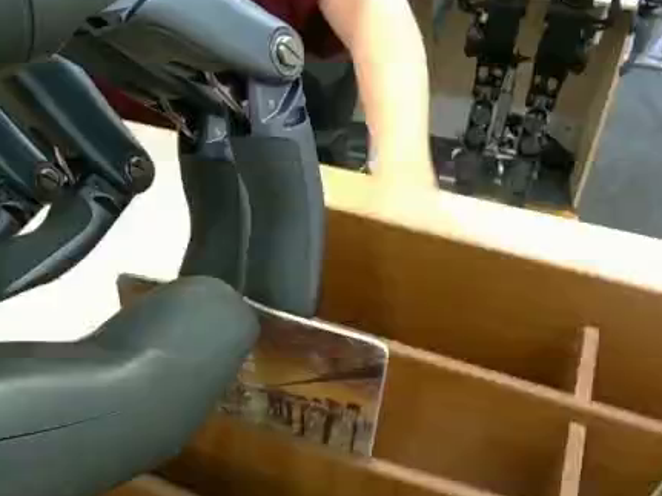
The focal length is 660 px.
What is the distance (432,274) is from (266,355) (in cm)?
6.1

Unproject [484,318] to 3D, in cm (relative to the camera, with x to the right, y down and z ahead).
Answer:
(3.8, 1.8, 17.2)

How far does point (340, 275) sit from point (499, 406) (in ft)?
0.177

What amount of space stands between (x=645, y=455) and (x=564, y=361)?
0.031 metres

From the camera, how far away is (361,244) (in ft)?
0.576

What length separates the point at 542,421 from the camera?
0.148 meters

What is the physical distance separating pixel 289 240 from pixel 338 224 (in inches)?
1.48

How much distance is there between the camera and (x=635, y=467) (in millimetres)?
145

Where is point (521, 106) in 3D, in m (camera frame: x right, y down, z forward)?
(0.553, -0.418, 1.993)

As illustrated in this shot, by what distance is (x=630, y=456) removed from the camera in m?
0.145

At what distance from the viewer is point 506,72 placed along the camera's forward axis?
1.891 m

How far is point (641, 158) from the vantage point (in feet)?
8.454

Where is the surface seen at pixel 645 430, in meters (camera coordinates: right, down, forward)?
(0.062, 0.036, 0.141)

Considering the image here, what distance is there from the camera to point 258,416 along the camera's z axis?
13.7 centimetres

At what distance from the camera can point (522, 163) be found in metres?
2.042

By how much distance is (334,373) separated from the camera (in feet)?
0.405
